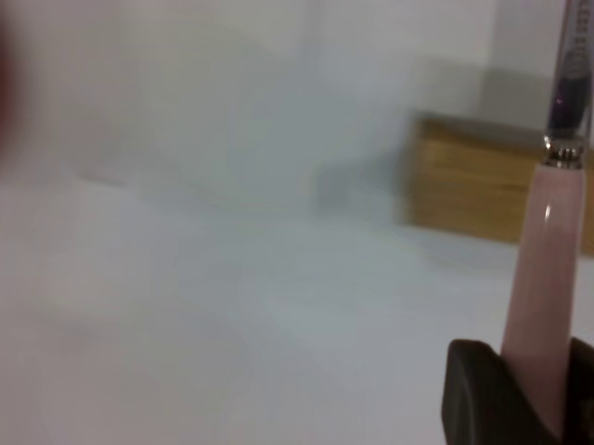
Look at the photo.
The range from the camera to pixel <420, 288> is 22.1 centimetres.
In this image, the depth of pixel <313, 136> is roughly 20.3 centimetres.
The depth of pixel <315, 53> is 19.1 centimetres.
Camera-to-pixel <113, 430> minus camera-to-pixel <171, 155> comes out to 6.7 centimetres.
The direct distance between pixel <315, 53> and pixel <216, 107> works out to 4.1 centimetres.
